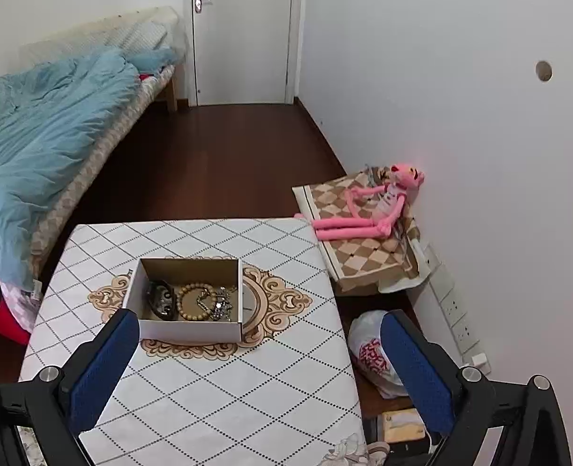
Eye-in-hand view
> Where along the depth axis is the point at 149,11, counting from the camera? Measure in centimeters.
156.4 centimeters
> Guess how far the point at 236,3 is from the lens. Measure in centimeters.
174.4 centimeters
> Camera-wise, the point at 351,179 or the point at 38,359, which is closer?
the point at 38,359
> Could you estimate how far the point at 329,312 is from the camera? Measure in centimeters.
49.4 centimeters
> How far does the camera sit from the point at 283,108? Measure in centimeters.
238.8 centimeters
> From this vantage point, how far off is the point at 147,407? Measure in centimeters.
33.4 centimeters
